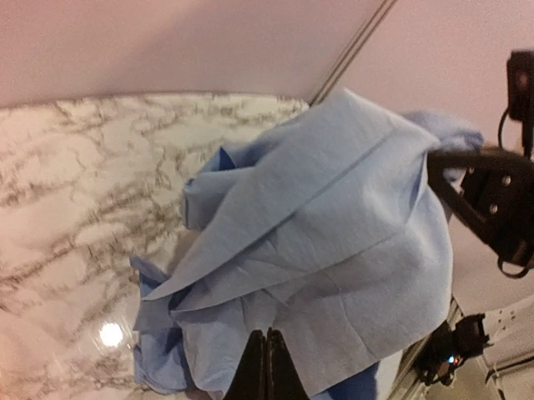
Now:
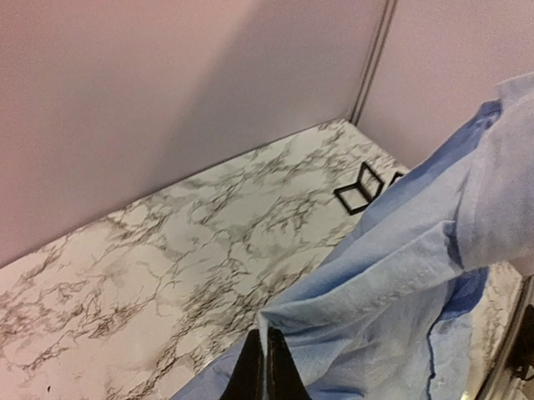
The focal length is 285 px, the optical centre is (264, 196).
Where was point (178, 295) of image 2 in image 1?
[97, 188]
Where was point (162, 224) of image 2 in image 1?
[104, 124]
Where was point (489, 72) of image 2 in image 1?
[452, 93]
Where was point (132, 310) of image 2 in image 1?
[47, 189]
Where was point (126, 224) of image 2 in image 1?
[70, 114]
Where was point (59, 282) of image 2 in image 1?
out of view
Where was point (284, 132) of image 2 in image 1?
[245, 89]
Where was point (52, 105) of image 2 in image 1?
out of view
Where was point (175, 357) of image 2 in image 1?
[73, 245]
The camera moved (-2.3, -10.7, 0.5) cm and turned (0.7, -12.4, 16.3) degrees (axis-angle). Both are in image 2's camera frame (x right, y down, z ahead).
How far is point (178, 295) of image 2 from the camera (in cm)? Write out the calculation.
In image 1: (97, 188)
Lens distortion: too large to triangulate
Depth ≈ 42.1 cm
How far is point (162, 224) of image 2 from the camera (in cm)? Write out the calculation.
In image 1: (104, 124)
Lens distortion: too large to triangulate
Depth ≈ 50.7 cm
